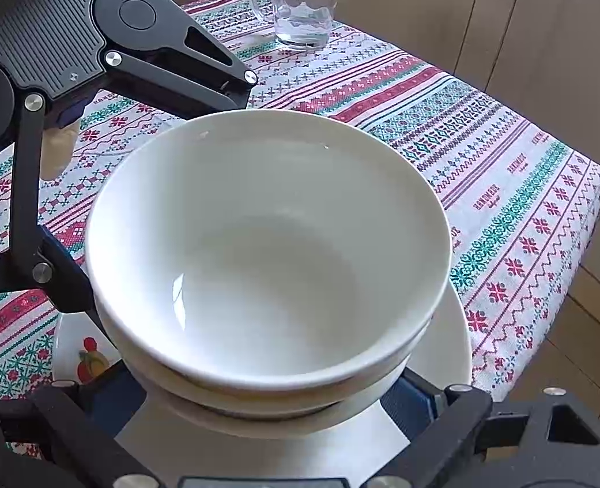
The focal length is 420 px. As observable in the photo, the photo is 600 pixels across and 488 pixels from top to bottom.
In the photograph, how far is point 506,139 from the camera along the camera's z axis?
1.211ft

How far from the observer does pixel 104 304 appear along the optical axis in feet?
0.308

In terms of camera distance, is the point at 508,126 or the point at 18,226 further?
the point at 508,126

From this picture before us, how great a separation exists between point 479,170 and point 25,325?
1.145 feet

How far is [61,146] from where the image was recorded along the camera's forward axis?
17.6cm

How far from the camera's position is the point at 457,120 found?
1.252 feet

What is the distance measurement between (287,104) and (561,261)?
0.852 ft

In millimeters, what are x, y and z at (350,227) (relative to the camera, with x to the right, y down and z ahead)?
(17, -6, 147)

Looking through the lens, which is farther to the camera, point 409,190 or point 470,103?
point 470,103

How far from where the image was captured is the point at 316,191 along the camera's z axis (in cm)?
15.3

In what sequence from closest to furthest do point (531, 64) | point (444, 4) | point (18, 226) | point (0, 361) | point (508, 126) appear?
point (18, 226), point (0, 361), point (508, 126), point (531, 64), point (444, 4)

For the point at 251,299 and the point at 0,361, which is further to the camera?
the point at 0,361

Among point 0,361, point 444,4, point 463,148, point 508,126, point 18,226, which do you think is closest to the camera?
point 18,226

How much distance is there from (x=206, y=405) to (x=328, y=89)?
0.358 meters

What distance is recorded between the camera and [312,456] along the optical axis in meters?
0.161

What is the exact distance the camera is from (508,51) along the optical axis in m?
0.783

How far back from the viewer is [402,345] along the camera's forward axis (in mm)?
94

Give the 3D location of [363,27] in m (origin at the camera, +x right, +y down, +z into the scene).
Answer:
(0.173, -0.563, 1.013)

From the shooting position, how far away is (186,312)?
5.35 inches

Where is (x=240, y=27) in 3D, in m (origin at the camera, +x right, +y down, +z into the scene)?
(-0.069, -0.267, 0.480)

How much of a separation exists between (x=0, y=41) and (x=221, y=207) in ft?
0.367

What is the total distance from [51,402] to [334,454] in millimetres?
121

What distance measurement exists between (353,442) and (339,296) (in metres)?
0.071
